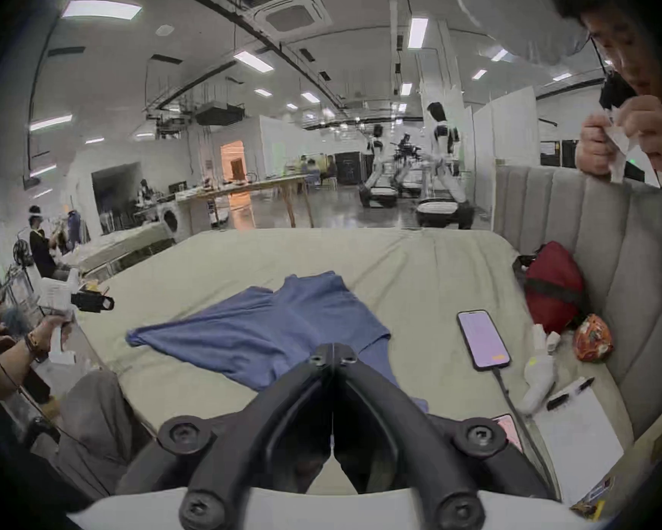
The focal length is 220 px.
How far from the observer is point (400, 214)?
10.826ft

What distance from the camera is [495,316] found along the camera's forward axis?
39.2 cm

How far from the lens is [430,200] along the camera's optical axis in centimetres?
237.2

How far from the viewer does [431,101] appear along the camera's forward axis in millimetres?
4133

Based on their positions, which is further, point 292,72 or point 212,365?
point 292,72

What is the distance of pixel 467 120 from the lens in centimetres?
296.5

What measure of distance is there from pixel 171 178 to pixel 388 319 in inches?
332.75

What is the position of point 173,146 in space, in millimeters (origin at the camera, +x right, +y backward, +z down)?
(-5744, -5639, -4190)

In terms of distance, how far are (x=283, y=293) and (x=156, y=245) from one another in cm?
217.5

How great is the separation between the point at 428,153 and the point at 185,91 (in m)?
5.95

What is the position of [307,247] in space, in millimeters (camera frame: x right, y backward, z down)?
(-101, -942, -77)

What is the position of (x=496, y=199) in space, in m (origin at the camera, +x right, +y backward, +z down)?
(0.809, -0.817, -0.309)

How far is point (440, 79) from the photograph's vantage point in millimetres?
3693

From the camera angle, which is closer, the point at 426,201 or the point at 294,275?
the point at 294,275

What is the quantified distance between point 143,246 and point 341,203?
4.06 m

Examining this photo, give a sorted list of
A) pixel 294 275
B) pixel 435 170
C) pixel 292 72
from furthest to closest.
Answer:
1. pixel 292 72
2. pixel 435 170
3. pixel 294 275

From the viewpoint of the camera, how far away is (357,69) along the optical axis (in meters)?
5.99

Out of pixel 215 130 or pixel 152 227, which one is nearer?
pixel 152 227

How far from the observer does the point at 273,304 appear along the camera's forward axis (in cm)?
53.4

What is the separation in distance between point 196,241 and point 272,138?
713.5 cm

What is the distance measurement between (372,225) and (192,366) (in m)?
2.79

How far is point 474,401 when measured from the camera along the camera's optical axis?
0.24 meters

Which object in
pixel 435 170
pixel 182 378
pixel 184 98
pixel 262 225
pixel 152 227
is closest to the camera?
pixel 182 378
